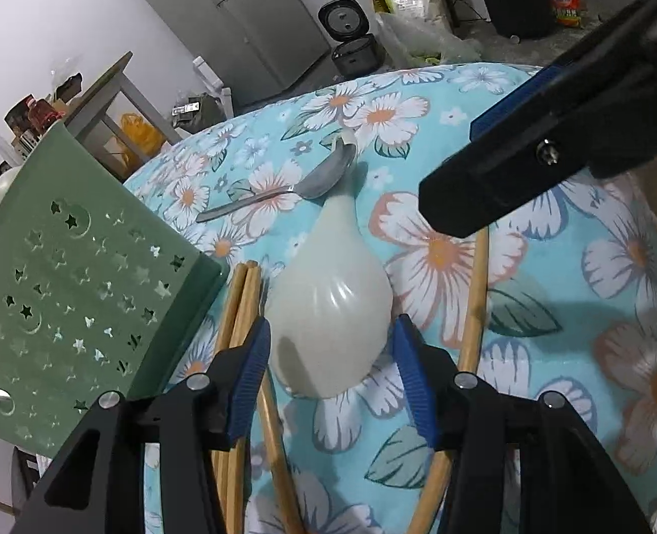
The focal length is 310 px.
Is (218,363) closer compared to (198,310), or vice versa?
(218,363)

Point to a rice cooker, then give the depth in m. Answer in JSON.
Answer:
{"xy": [355, 51], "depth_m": 1.301}

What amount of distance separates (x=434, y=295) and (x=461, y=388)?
0.163 ft

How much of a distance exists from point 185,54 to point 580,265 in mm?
2498

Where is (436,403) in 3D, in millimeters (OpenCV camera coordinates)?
(28, 35, 71)

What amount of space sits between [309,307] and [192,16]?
2173 millimetres

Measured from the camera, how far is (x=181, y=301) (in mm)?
177

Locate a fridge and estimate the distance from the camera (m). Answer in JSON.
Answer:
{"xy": [238, 1], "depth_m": 1.258}

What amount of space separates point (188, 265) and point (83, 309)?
0.238ft

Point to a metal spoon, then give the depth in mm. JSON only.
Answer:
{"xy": [325, 177], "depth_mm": 171}

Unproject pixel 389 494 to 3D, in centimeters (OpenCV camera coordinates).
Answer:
(2.0, 7.9, 8.5)

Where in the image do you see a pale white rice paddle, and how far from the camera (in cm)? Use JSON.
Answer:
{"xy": [330, 309], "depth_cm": 12.7}

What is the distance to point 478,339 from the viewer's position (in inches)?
3.92

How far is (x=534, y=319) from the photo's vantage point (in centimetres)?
9.2

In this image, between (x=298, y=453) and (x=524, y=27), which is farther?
(x=524, y=27)

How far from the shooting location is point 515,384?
3.34 inches

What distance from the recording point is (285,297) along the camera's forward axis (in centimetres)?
14.2

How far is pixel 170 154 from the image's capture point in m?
0.423

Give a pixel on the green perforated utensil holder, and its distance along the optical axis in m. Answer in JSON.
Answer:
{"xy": [78, 300], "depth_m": 0.125}

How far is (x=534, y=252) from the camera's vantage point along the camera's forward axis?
104 mm

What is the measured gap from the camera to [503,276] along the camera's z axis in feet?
0.350

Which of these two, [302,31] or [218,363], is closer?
[218,363]
